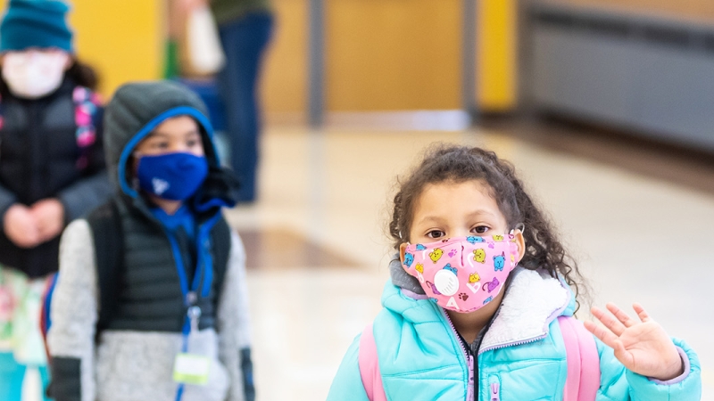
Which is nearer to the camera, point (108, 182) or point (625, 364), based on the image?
point (625, 364)

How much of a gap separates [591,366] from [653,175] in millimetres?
14609

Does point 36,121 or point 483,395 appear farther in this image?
point 36,121

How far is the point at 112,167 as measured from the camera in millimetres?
5453

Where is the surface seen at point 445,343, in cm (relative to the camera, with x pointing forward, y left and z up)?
(365, -15, -24)

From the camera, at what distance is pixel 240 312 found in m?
5.43

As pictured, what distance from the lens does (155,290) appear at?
522cm

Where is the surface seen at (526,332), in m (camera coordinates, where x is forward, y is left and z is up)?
(3.64, -0.28, -0.22)

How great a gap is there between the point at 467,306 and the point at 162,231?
5.63ft

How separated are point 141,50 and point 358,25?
386 inches

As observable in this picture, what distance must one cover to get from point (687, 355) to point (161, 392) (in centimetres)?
196

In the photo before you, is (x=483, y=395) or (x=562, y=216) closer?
(x=483, y=395)

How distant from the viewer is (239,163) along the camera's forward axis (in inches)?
617

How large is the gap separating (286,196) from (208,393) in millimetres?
11262

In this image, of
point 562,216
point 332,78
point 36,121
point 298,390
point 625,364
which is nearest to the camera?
point 625,364

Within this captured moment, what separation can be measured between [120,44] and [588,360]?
38.1 ft

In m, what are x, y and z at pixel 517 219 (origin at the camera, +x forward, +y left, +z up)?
(3.93, -0.29, -0.03)

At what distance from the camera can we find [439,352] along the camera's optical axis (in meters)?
3.62

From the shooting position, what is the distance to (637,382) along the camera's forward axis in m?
3.50

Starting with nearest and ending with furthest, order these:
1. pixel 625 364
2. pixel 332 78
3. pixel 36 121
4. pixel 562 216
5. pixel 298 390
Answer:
pixel 625 364 < pixel 36 121 < pixel 298 390 < pixel 562 216 < pixel 332 78

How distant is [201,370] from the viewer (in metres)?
5.15

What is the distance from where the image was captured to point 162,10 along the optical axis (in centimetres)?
1559

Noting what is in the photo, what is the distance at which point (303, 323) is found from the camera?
10055mm
